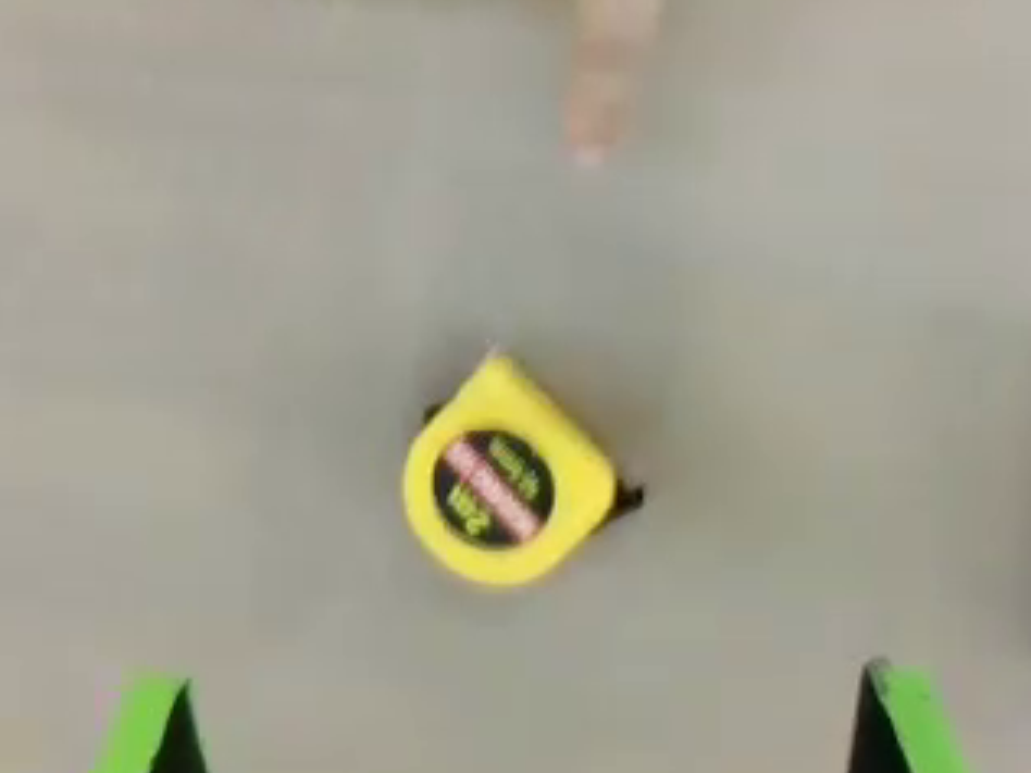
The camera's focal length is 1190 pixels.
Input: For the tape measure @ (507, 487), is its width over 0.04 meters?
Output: yep
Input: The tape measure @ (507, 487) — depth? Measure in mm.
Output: 359 millimeters.
